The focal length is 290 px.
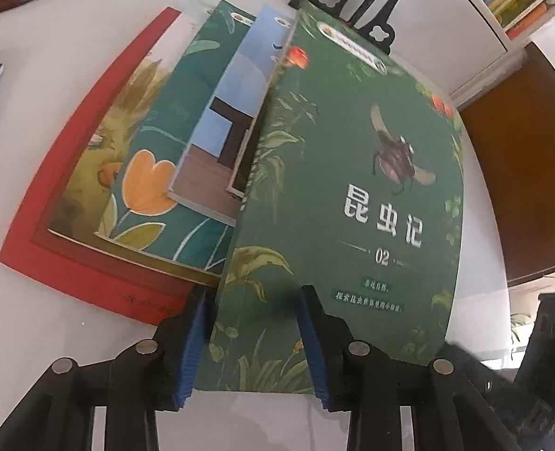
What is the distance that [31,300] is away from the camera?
0.298 feet

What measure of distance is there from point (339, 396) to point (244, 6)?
0.323 m

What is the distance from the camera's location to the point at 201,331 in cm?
9.6

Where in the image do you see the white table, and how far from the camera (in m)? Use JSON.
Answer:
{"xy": [19, 328], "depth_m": 0.084}

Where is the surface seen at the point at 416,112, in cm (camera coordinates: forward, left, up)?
(17.7, -10.0, 7.8)

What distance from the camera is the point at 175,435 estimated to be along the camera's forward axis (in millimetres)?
104

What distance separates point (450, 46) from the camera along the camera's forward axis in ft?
1.158

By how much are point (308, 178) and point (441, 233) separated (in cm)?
11.1

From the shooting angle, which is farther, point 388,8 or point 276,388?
point 388,8

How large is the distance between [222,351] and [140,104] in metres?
0.131

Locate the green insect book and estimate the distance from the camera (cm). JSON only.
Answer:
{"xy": [347, 197], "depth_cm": 14.2}

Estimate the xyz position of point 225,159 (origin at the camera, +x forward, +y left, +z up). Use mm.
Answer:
(135, 25, 32)

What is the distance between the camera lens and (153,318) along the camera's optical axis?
11.2 centimetres

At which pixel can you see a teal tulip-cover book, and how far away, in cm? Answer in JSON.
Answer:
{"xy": [169, 169], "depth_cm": 12.5}

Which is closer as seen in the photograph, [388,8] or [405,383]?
[405,383]

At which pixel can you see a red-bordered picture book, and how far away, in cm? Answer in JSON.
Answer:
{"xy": [38, 244], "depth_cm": 9.5}

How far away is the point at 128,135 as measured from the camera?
0.125 meters

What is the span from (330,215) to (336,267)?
0.082 feet

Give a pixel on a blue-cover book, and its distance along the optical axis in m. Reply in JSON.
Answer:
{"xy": [239, 94], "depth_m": 0.153}

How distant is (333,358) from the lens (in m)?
0.075

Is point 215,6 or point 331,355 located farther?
point 215,6

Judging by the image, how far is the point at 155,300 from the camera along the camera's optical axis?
11.5 cm
